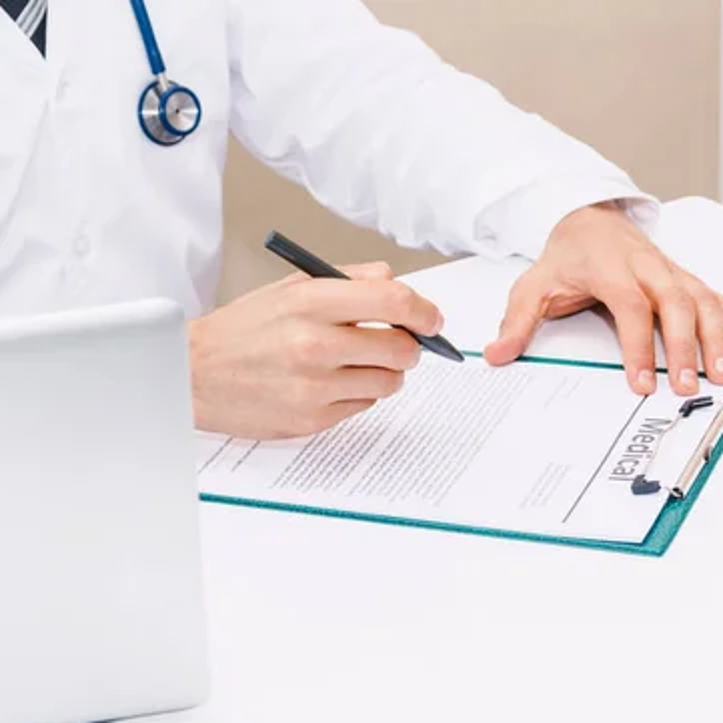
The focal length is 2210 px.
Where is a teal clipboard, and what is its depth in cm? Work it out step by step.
Location: (641, 549)
Edge pixels: (205, 501), (717, 461)
Span in the image = √((717 - 205)² + (501 - 461)²) = 514 px
Physical span ≈ 24.4 cm
Depth = focal length × physical span / span in the image = 2210 × 24.4 / 514 = 104.9 cm
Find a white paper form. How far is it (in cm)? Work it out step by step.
Location: (483, 451)
Edge pixels: (203, 467), (703, 435)
Span in the image = √((703 - 203)² + (467 - 435)²) = 501 px
Physical span ≈ 25.6 cm
Depth = focal length × physical span / span in the image = 2210 × 25.6 / 501 = 112.9 cm
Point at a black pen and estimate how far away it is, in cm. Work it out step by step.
Location: (335, 273)
Edge pixels: (269, 237), (461, 361)
Span in the image = √((461 - 269)² + (361 - 237)²) = 229 px
Physical span ≈ 11.6 cm
Depth = focal length × physical span / span in the image = 2210 × 11.6 / 229 = 111.9 cm
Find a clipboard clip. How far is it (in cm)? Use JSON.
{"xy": [697, 455], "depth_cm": 108.9}
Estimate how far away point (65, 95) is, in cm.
143.5
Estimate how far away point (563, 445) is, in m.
1.115
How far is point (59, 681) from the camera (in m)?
0.935
